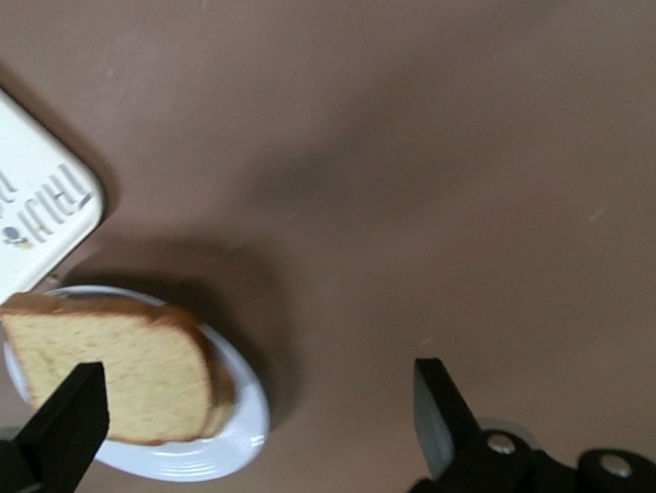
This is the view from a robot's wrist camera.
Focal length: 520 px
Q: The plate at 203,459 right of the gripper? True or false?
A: False.
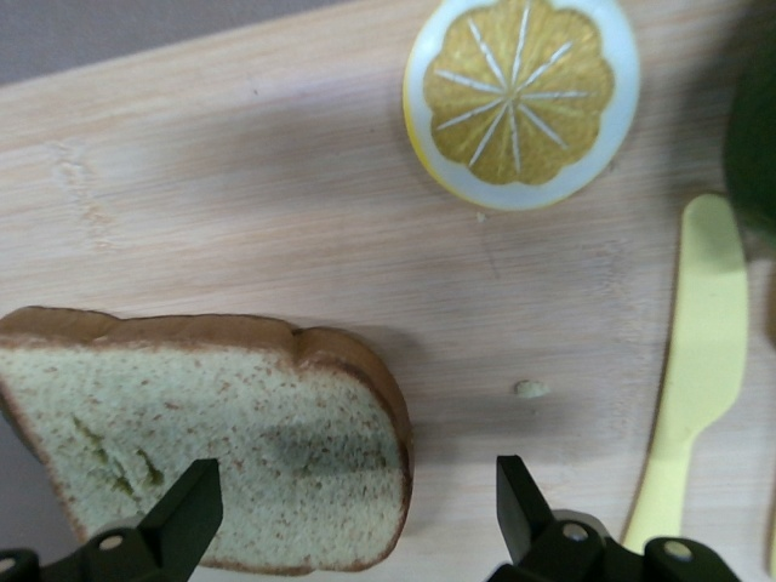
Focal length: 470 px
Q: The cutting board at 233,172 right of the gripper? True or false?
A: False.
